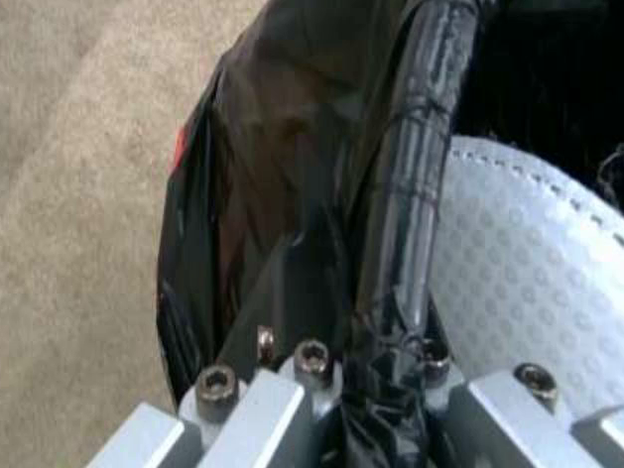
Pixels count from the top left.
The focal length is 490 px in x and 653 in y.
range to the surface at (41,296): 17 inches
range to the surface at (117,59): 22 inches
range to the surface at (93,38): 22 inches
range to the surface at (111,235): 19 inches
